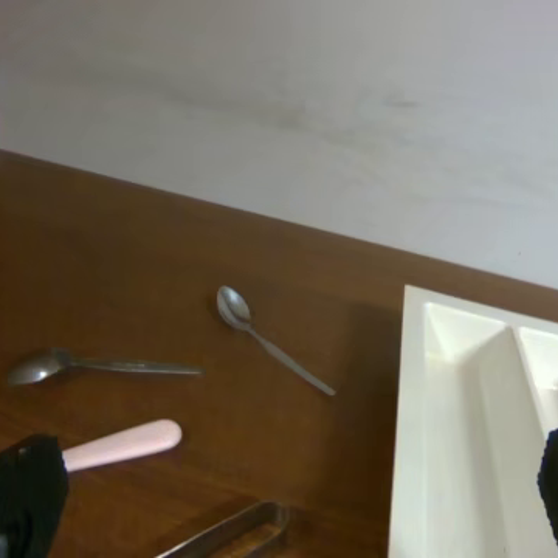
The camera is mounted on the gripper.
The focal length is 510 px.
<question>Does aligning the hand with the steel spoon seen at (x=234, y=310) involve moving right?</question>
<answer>No.</answer>
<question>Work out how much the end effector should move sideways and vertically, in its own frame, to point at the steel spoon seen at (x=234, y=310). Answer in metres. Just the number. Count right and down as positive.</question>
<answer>(-0.063, 0.146)</answer>
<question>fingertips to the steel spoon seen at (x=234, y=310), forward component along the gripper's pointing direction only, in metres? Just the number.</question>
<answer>0.313</answer>
